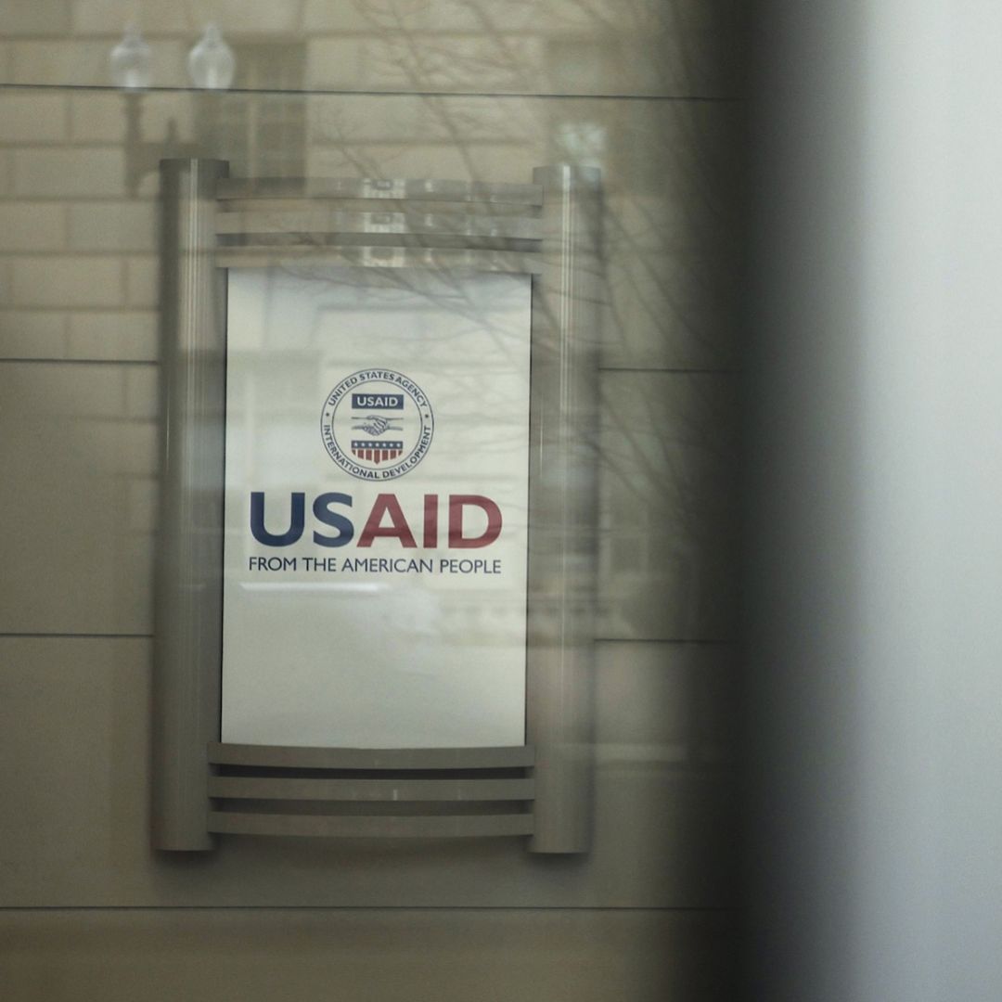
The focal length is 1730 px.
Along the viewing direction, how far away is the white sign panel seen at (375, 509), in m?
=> 3.501 m
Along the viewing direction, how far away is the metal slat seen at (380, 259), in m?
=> 3.513 m
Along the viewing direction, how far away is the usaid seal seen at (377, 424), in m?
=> 3.517 m
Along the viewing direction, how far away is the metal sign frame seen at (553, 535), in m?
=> 3.499 m
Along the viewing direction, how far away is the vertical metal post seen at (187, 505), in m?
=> 3.482 m
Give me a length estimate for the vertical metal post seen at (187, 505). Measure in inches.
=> 54.6 in
